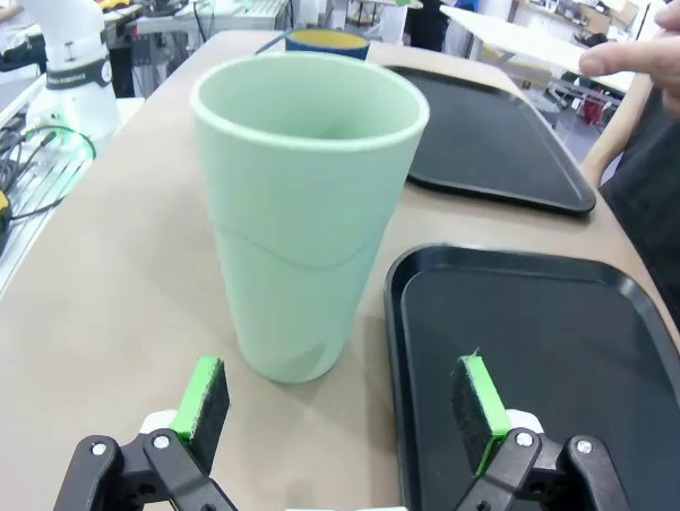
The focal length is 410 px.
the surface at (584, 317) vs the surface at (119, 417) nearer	surface at (119, 417)
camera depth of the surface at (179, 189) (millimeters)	347
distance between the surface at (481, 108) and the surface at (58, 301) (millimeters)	590
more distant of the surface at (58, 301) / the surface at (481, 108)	surface at (481, 108)
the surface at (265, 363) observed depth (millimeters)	217
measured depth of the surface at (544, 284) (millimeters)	313
